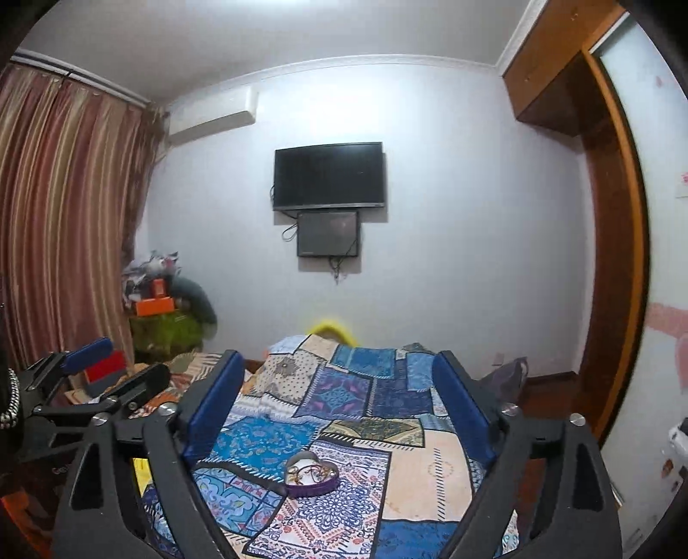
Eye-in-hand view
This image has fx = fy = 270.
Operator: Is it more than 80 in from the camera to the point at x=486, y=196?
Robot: No.
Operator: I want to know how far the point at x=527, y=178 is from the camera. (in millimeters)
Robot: 1404
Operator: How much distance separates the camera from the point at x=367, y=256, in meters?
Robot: 1.672
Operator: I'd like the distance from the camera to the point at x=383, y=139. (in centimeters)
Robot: 156.5
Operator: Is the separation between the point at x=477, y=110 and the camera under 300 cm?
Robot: Yes.
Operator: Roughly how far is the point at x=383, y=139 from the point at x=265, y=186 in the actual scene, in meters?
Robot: 0.872
